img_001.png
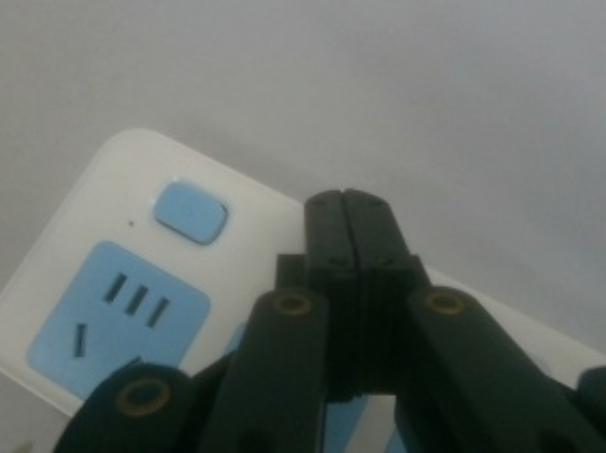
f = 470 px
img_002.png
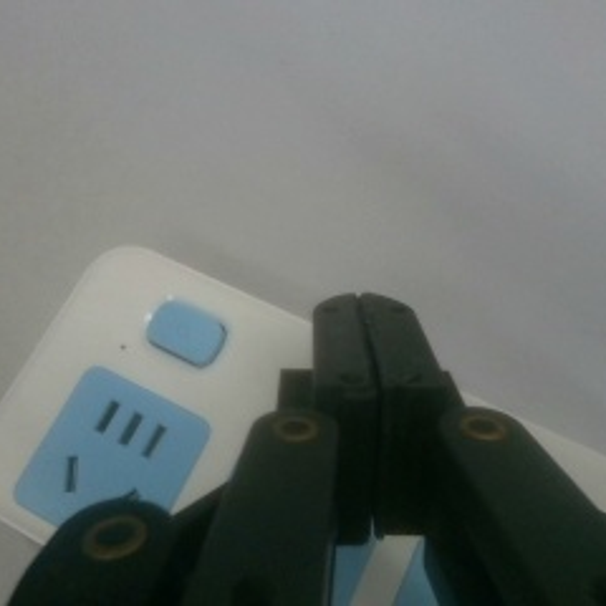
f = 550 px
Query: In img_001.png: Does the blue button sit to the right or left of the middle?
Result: Left.
